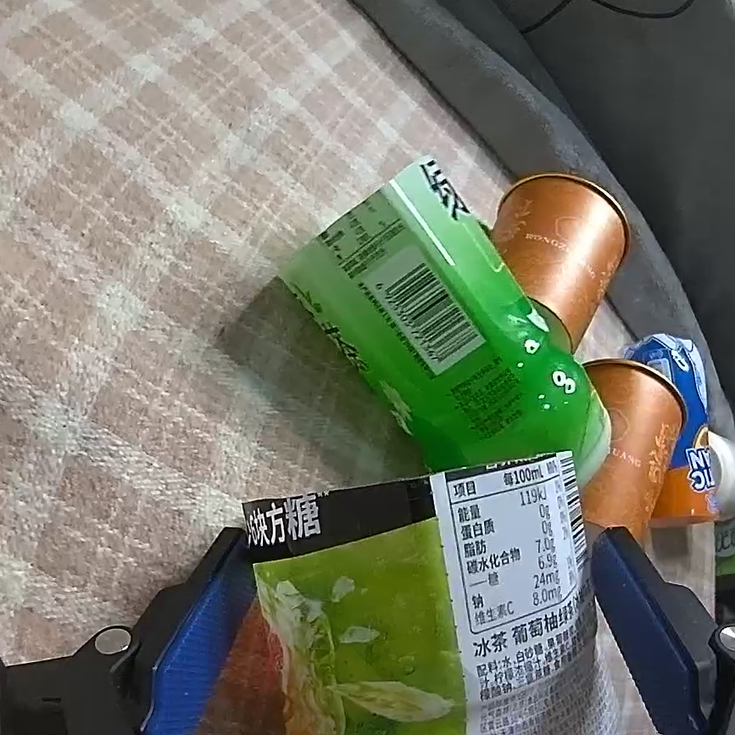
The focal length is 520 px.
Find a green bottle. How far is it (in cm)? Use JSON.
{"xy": [404, 281], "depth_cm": 13.8}
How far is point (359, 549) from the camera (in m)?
0.090
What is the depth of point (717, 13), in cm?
21.8
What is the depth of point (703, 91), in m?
0.268
